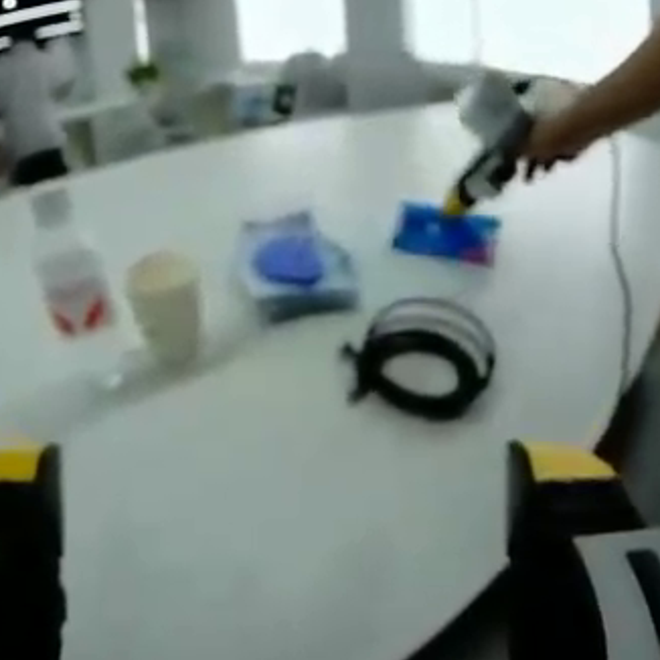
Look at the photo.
Please work out how wide the cup at pixel 160,280 is. Use millimetres.
56 mm
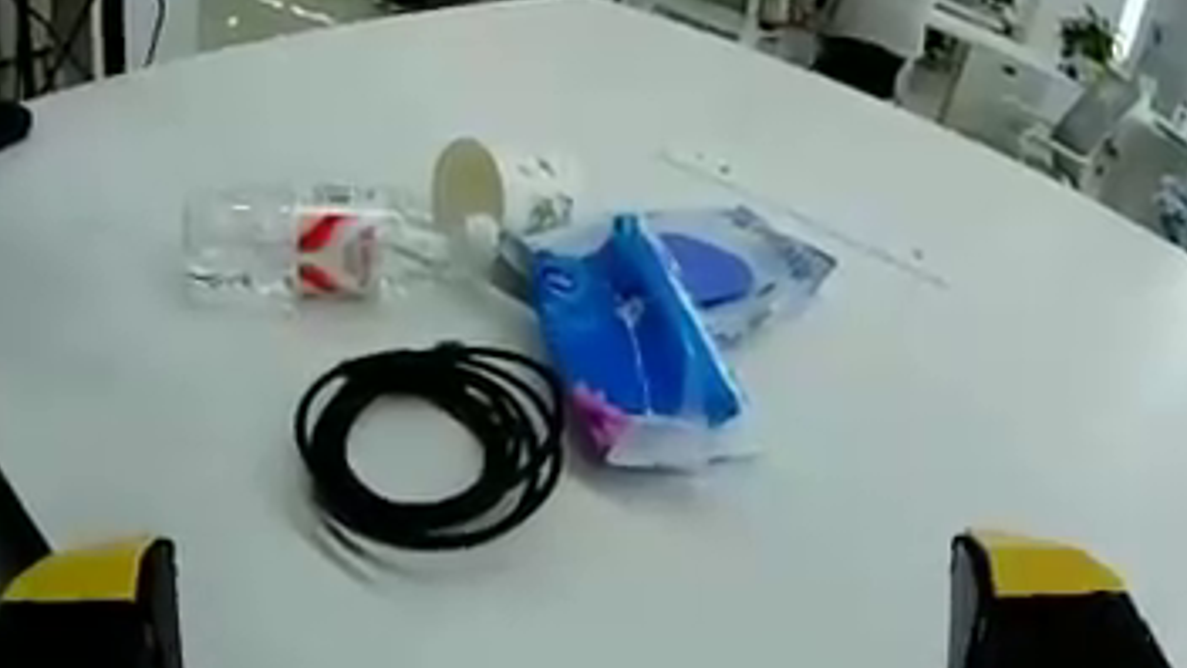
Please work out how wide the paper cup at pixel 520,187 is. Use millimetres.
52 mm
